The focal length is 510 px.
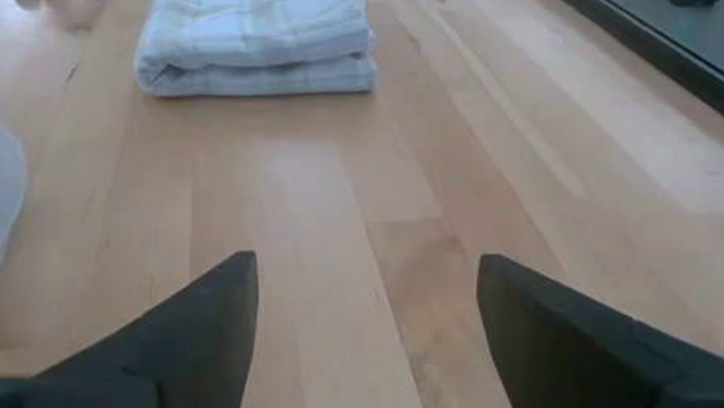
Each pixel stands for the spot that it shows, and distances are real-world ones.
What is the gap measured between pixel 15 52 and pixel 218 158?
234 millimetres

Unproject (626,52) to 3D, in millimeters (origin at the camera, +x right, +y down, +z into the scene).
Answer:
(226, -130, 462)

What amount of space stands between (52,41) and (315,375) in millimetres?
381

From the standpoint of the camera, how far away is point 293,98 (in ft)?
1.223

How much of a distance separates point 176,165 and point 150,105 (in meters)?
0.076

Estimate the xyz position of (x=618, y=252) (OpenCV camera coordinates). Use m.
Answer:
(0.133, 0.025, 0.280)

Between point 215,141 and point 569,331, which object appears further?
point 215,141

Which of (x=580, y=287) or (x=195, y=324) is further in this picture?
(x=580, y=287)

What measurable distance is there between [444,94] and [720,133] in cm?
18.7

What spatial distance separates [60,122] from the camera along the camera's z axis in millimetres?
330

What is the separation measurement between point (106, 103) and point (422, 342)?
27.5 cm

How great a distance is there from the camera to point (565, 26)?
0.500m

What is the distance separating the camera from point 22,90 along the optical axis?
0.355 m

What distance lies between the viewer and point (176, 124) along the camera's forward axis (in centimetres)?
33.8

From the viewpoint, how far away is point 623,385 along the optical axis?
0.215ft

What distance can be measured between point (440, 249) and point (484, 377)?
0.073m

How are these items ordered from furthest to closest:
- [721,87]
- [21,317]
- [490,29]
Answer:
[490,29]
[721,87]
[21,317]

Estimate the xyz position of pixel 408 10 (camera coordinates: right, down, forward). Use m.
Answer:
(0.044, -0.189, 0.508)

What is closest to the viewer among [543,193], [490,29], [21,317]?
[21,317]

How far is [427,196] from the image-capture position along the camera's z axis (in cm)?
30.1

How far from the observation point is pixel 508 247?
276mm

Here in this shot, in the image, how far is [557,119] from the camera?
0.375 m

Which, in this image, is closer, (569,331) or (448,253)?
(569,331)
